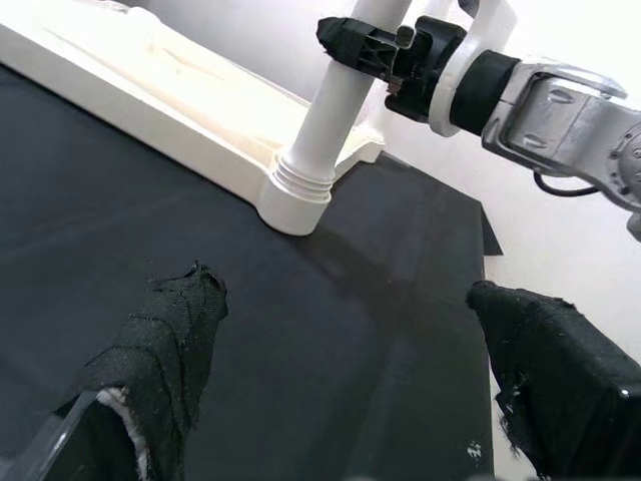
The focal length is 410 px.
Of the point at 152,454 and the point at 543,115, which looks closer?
the point at 152,454

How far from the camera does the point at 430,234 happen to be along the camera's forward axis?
0.55 meters

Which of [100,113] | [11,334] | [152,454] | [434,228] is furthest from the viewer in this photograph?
[434,228]

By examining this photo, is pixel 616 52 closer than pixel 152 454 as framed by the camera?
No

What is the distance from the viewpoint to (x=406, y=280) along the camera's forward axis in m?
0.42

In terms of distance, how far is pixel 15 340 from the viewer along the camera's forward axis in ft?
0.65

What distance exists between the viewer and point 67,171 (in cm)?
31.7

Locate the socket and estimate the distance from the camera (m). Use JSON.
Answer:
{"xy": [295, 190], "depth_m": 0.362}

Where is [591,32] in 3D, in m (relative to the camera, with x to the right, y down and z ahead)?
(0.415, -0.322, 0.645)

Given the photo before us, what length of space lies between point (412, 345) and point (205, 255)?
0.18 meters

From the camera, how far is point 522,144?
0.25 meters

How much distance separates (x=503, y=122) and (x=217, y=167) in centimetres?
24.6

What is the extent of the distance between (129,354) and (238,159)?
1.075 feet

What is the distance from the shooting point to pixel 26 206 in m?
0.27

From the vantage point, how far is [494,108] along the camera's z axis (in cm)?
25.6

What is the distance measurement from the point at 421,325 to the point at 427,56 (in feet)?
0.73

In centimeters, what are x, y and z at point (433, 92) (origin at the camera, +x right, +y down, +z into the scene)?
(7.1, -9.6, 27.2)

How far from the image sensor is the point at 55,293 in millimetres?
230
